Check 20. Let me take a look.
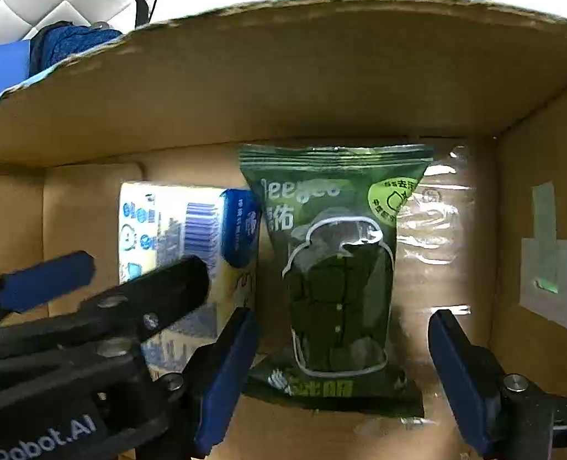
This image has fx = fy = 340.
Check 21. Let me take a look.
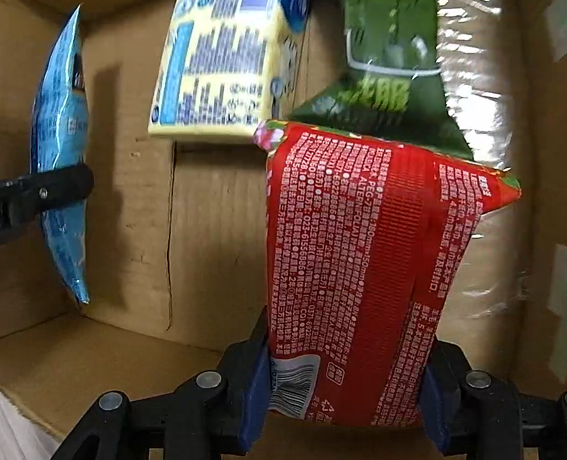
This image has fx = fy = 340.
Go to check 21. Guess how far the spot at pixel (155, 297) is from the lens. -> The depth is 196 mm.
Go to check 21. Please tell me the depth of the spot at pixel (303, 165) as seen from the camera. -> It's roughly 74 mm from the lens.
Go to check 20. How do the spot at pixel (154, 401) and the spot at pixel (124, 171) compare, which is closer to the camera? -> That's the spot at pixel (154, 401).
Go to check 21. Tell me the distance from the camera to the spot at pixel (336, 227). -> Estimated at 75 mm.
